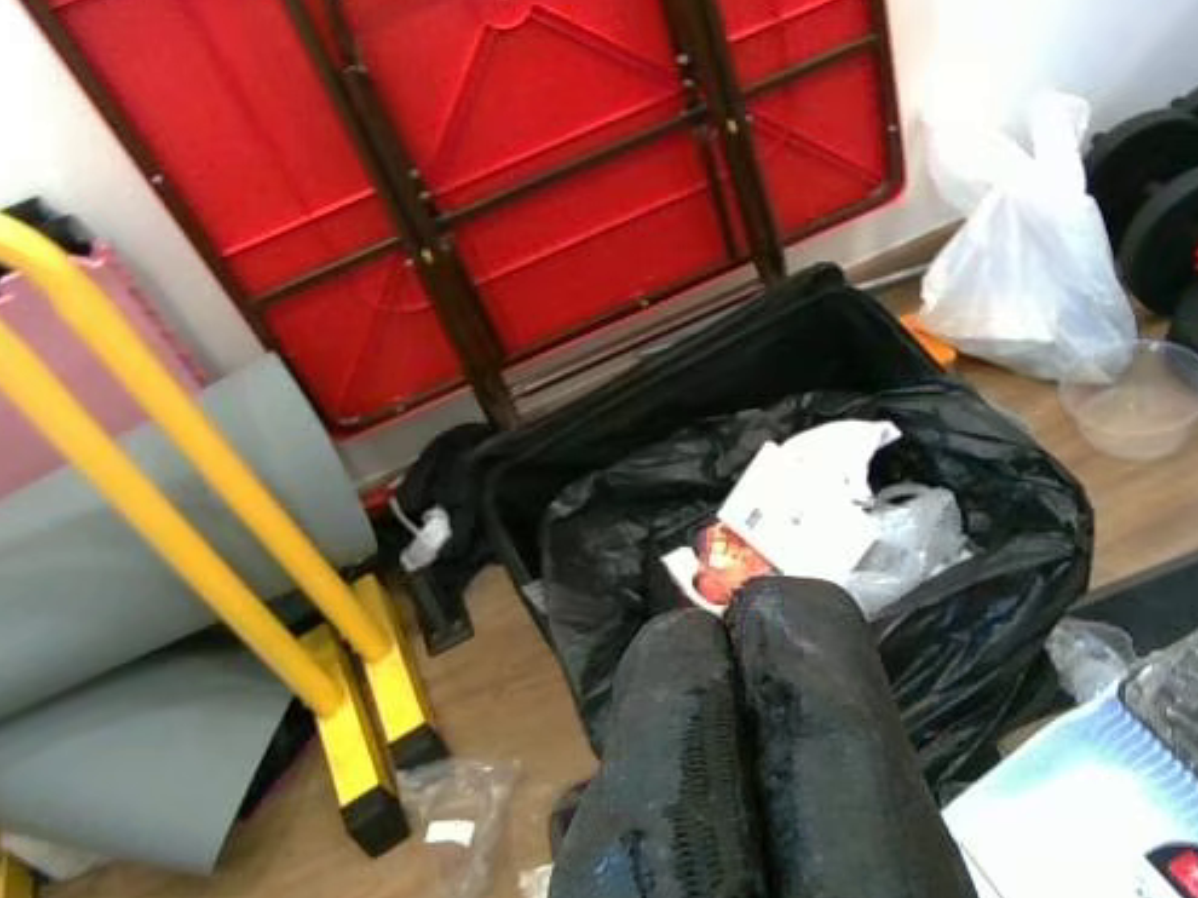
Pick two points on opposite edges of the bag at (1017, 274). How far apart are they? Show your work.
True span ~ 33.8 cm
Endpoints: (985, 127), (1041, 378)
Span in the image = sqrt((1041 - 985)**2 + (378 - 127)**2) = 257 px
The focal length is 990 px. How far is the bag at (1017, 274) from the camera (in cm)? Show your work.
Distance = focal length * true span / span in the image = 990 * 33.8 / 257 = 130.2 cm
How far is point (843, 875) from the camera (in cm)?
6.5
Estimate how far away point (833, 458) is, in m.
0.982
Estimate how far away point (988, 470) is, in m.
0.951
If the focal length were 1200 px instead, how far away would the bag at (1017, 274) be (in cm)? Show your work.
Distance = focal length * true span / span in the image = 1200 * 33.8 / 257 = 157.8 cm
